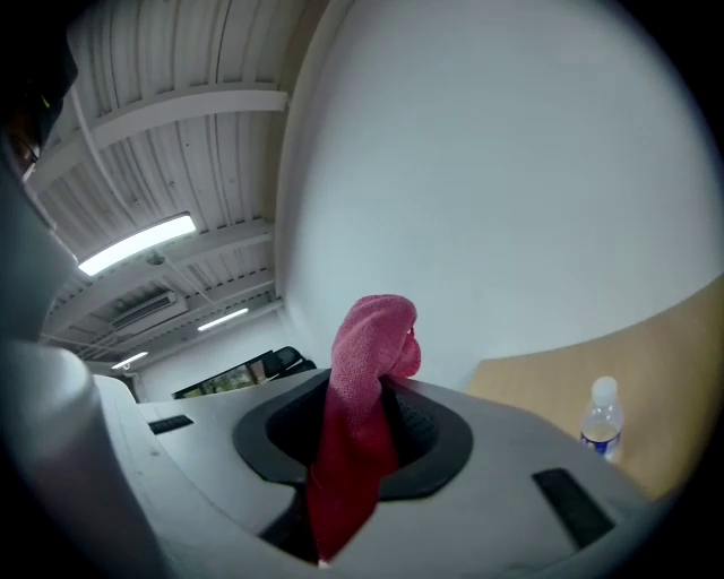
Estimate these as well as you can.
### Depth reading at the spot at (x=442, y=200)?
about 0.53 meters

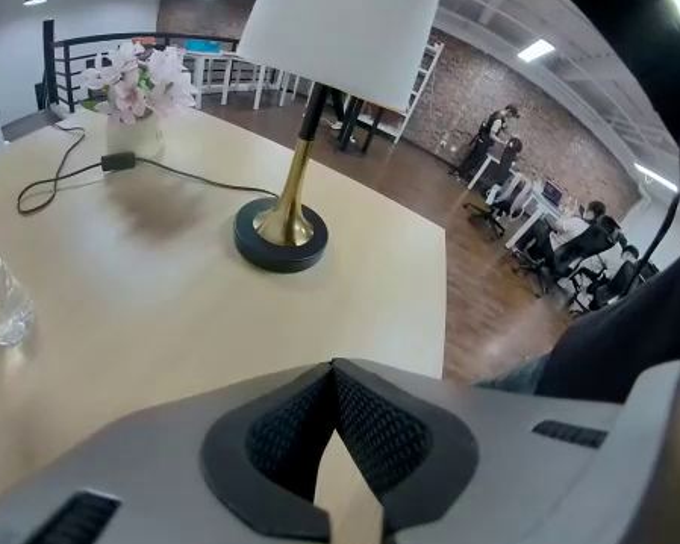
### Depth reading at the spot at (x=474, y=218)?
about 2.76 meters

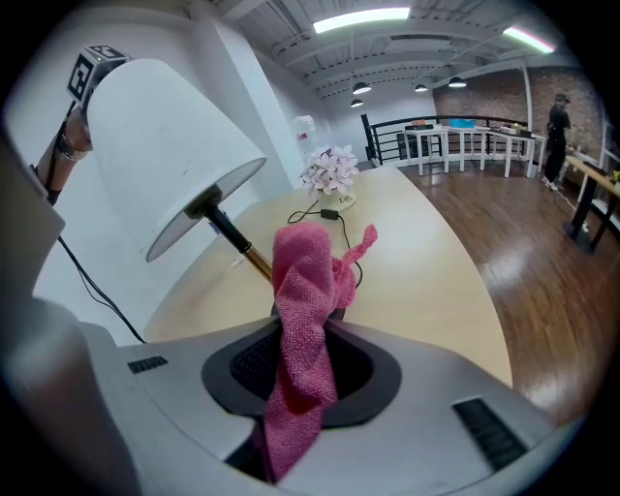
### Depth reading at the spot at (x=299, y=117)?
about 1.34 meters

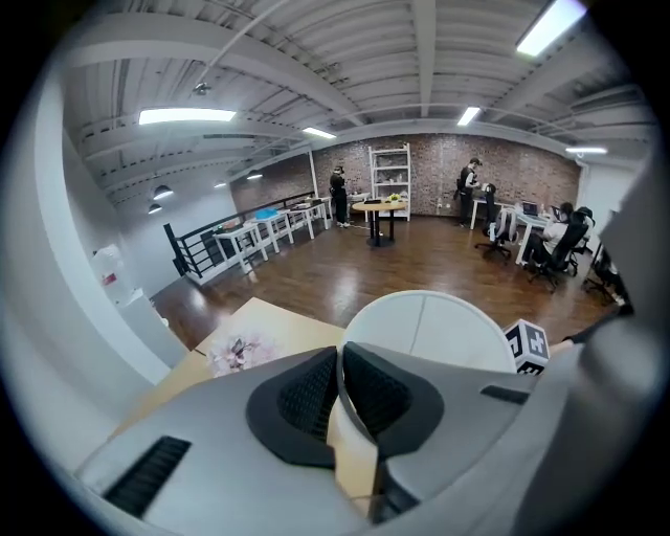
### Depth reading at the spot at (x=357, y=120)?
about 2.90 meters

